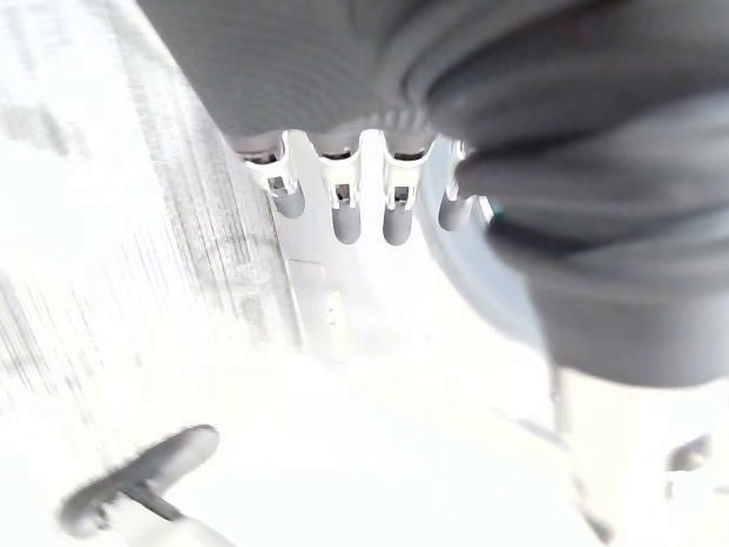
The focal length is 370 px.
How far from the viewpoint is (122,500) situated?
16.12 inches

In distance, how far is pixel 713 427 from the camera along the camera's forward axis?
91 millimetres

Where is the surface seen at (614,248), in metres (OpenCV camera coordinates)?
(0.041, -0.004, 0.060)

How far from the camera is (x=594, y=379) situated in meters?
0.085

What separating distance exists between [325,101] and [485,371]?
0.259m

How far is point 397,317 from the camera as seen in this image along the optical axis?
0.316 metres

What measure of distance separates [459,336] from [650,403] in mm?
209

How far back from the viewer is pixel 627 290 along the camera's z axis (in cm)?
6.1

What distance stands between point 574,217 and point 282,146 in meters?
0.073

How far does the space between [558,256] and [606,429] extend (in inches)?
2.15

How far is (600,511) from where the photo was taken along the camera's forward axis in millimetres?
108

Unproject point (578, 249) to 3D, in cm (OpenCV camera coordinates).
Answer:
(3.8, -0.4, 6.4)

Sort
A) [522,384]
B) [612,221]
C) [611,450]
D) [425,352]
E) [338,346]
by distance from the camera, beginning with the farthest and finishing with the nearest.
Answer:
[338,346]
[425,352]
[522,384]
[611,450]
[612,221]

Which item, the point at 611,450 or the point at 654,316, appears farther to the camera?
the point at 611,450

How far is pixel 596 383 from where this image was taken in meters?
0.085

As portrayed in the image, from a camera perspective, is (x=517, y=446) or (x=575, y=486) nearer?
(x=575, y=486)

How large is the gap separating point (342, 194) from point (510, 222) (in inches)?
3.19

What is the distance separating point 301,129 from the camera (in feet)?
0.266

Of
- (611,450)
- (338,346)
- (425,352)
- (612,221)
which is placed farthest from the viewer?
(338,346)

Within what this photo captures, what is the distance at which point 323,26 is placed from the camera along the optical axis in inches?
2.18

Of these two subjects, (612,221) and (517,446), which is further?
(517,446)

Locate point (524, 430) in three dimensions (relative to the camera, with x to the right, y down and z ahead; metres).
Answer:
(0.124, 0.121, 0.275)
